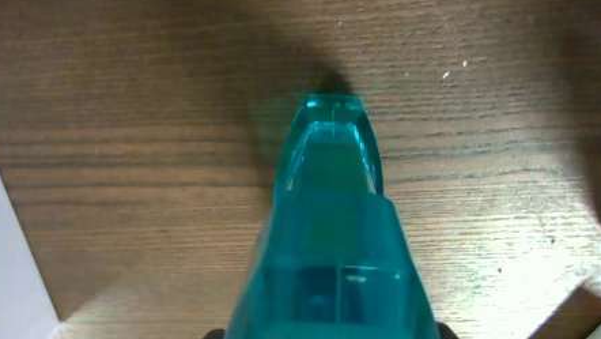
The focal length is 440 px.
Compared with pixel (102,7), is pixel (235,283) closer to the camera? (yes/no) Answer: No.
Pixel (318,2) is how far from the camera in meters? Answer: 0.166 metres.
What's the depth of pixel (138,67) in this frame in meters? Answer: 0.182 metres.
Checking: how far is pixel (321,31) from my camera right now in meters? Answer: 0.170 metres.
Determine whether pixel (443,38) is positioned at a distance of less than 0.1 metres from the camera. (yes/no) Answer: No.
What's the depth to pixel (218,127) in meters? Answer: 0.187 metres.
I need the actual distance from pixel (235,283) to pixel (102,7), not the on-screen one. I need it in meters. Answer: 0.132 metres.
